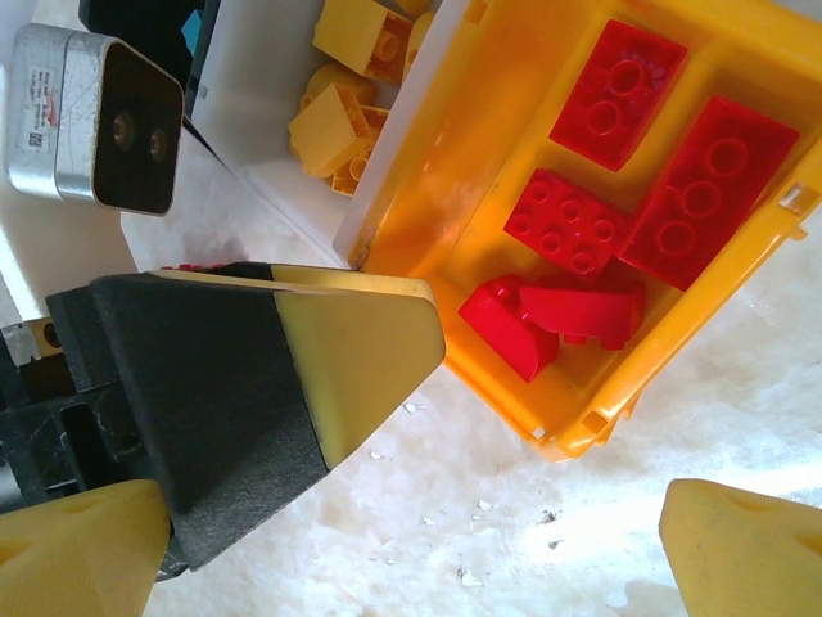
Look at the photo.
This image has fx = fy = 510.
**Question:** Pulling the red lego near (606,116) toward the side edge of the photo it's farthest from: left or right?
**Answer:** Left

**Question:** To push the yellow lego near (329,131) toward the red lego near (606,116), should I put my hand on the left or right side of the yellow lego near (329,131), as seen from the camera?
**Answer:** Left

